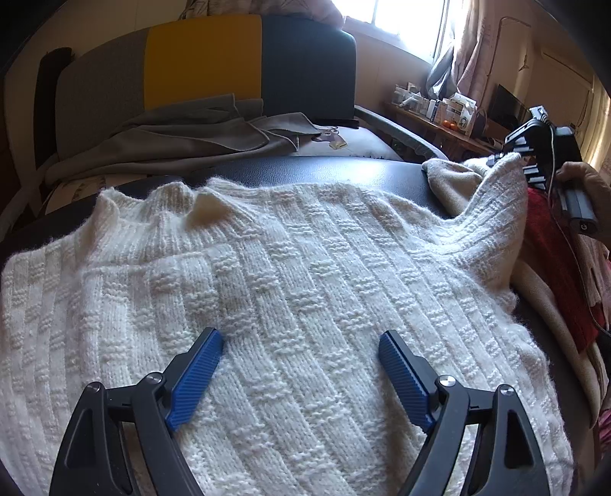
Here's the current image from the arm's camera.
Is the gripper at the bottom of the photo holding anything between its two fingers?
No, its fingers are open with nothing gripped between them.
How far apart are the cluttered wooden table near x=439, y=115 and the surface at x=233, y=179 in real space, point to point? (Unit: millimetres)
1217 millimetres.
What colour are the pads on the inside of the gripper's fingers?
Blue
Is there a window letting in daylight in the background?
Yes, a bright window is visible at the top of the photo.
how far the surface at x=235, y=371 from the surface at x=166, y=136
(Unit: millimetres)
567 millimetres.
